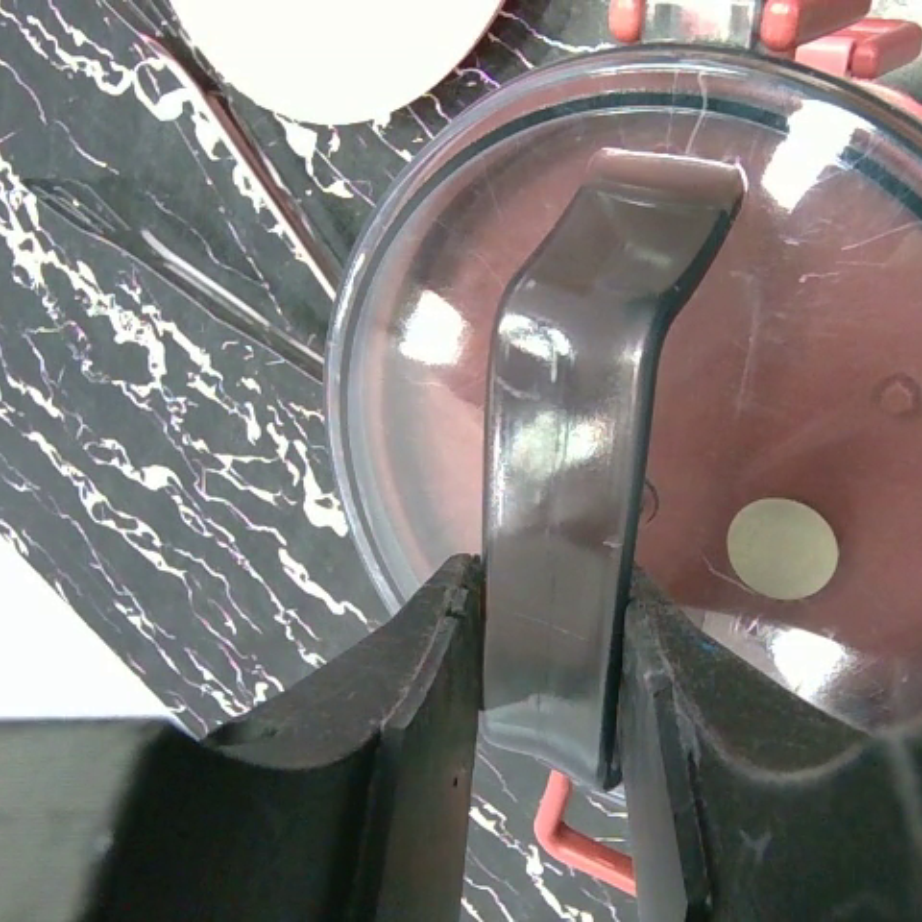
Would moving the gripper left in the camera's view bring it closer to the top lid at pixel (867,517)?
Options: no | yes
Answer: no
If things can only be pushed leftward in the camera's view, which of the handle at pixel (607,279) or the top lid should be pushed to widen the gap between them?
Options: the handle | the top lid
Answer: the handle
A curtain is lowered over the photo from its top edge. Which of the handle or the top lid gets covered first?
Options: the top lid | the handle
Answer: the handle
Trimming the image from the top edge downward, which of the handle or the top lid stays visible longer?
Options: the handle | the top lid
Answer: the top lid
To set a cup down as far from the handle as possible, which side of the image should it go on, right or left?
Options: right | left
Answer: left
